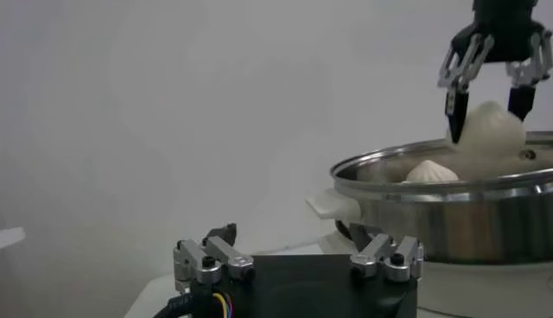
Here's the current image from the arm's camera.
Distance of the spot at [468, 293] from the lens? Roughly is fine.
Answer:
25 centimetres
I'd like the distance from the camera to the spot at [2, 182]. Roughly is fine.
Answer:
59 centimetres
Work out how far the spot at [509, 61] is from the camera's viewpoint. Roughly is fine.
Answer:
30 centimetres
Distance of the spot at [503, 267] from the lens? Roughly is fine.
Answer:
23 centimetres
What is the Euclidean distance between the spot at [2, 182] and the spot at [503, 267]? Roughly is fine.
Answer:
85 centimetres
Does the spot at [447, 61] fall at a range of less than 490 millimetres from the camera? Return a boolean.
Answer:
True
